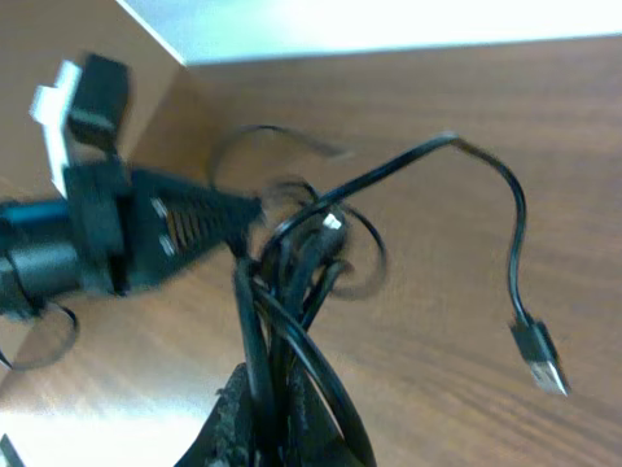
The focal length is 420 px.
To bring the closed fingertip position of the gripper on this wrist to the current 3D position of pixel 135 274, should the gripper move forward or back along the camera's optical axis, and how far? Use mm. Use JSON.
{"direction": "forward", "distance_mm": 114}

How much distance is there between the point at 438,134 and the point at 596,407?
1.035 ft

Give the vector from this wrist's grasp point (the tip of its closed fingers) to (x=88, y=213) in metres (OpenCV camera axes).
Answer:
(-0.094, -0.044, 0.089)

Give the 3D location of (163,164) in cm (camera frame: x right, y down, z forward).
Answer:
(-28.6, -13.4, 79.6)

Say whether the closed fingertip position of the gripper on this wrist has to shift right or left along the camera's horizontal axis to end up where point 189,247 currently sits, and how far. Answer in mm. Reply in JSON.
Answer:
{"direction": "left", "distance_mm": 59}

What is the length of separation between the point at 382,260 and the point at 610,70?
0.30m

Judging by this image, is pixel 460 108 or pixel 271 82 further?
pixel 271 82

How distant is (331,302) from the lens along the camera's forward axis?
49.0cm

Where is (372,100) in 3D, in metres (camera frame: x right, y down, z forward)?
(0.085, -0.185, 0.592)

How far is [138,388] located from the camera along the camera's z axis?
23.03 inches

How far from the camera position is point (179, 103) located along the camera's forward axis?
2.843 ft

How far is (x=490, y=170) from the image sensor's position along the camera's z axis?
18.25 inches

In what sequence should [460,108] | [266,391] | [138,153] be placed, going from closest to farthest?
[266,391] < [460,108] < [138,153]

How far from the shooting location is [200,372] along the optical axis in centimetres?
54.1

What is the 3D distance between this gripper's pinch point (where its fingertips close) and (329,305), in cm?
39.9

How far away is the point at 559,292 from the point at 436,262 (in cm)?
11.1

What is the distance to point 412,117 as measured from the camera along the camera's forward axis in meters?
0.54

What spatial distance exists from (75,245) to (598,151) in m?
0.45

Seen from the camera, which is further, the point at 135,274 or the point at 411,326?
the point at 411,326

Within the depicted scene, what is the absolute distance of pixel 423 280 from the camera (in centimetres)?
44.9

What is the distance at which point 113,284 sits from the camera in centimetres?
19.1

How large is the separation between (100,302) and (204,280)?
24.4 cm

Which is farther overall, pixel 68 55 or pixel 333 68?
pixel 68 55

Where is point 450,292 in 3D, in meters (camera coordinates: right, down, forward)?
(0.138, 0.059, 0.430)

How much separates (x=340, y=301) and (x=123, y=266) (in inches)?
12.34

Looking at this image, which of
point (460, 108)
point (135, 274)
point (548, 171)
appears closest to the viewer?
point (135, 274)

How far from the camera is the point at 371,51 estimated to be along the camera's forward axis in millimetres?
637
